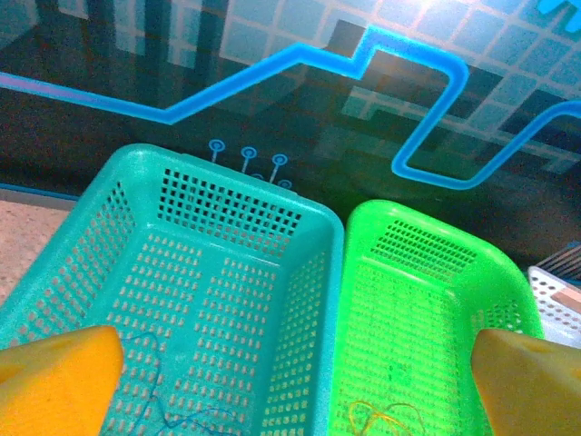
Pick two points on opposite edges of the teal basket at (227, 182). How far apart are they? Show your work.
Physical span ≈ 26.8 cm
Opposite edges: (20, 281), (337, 308)
Span in the image = √((337 - 20)² + (308 - 281)²) = 318 px
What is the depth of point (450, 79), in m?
0.336
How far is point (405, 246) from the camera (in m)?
0.503
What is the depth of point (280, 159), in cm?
41.3
